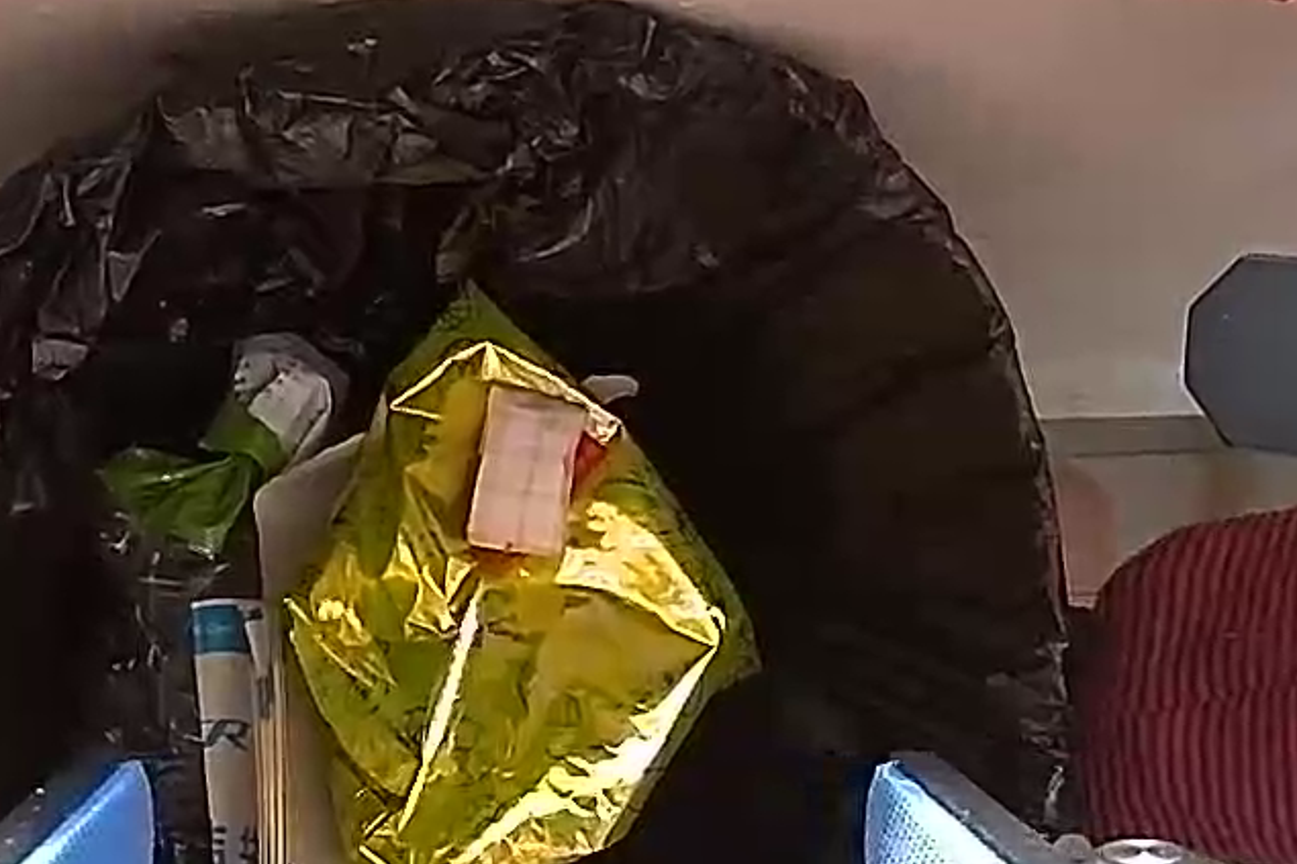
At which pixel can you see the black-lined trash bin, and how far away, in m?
(858, 331), 0.38 m
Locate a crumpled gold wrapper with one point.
(511, 679)
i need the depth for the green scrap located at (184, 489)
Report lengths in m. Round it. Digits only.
0.43
